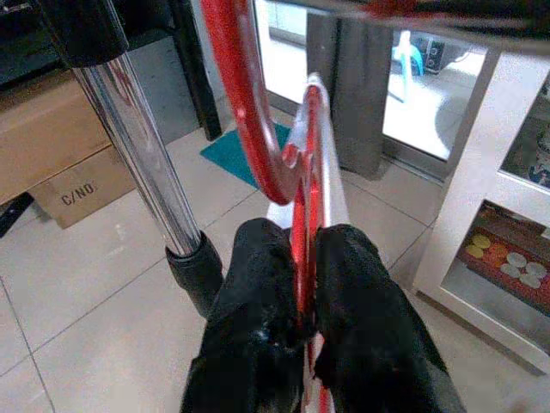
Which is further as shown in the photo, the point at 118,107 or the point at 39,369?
the point at 39,369

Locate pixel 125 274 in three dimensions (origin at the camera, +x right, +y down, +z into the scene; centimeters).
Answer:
(-45.7, 22.6, 107.4)

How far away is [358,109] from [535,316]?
2.178ft

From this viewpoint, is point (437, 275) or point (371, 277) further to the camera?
point (437, 275)

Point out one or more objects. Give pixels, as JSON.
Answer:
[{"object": "red hanger", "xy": [257, 120]}]

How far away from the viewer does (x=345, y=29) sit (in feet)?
2.872

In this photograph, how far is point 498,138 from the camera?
0.518 metres

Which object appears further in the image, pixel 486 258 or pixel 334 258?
pixel 486 258

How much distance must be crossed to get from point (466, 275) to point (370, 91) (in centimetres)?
53.3

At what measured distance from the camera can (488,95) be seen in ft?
1.623

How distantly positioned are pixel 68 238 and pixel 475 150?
49.24 inches

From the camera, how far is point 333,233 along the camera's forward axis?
81mm

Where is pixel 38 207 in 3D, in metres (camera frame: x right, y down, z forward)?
(-0.907, 0.022, 1.340)

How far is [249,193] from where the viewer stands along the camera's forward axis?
1251 mm

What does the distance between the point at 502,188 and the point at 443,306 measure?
44.0 centimetres

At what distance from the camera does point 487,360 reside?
2.593ft

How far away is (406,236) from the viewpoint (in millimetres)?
1036

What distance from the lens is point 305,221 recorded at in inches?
3.65
